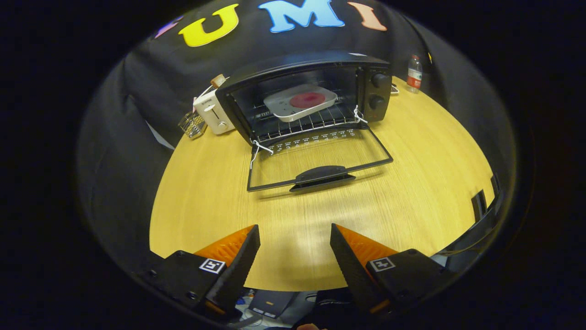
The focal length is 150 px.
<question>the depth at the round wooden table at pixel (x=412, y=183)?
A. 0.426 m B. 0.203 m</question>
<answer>B</answer>
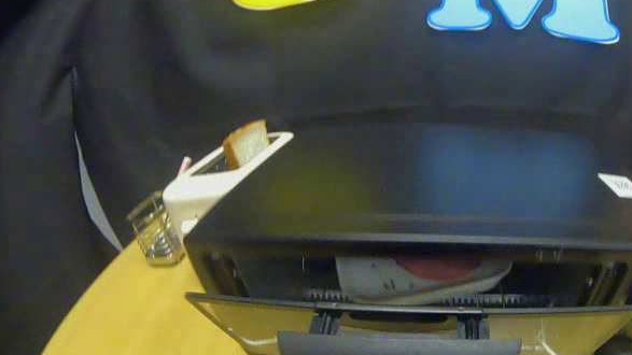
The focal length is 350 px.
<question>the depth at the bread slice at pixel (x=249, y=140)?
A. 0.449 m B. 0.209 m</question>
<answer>A</answer>
